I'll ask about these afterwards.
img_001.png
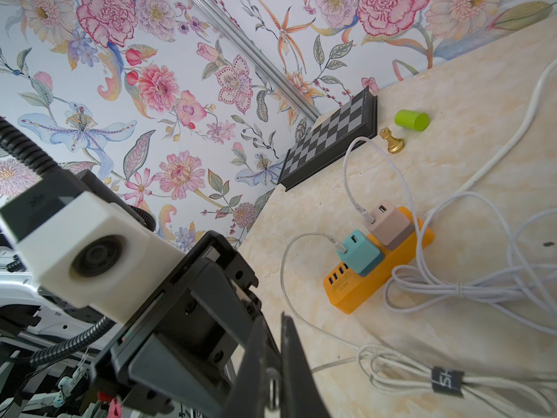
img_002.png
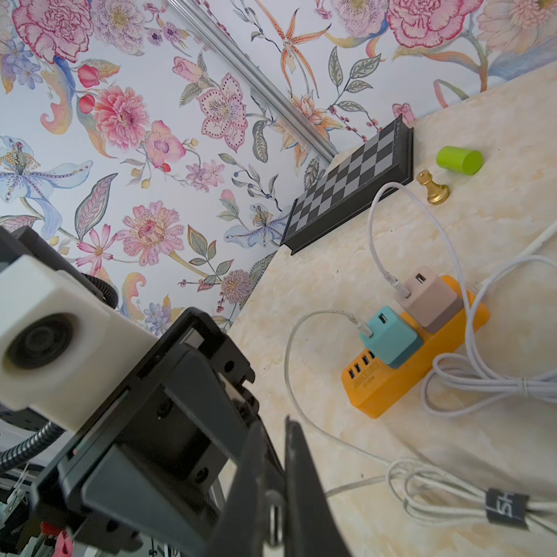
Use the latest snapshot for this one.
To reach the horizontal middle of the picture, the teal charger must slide left.
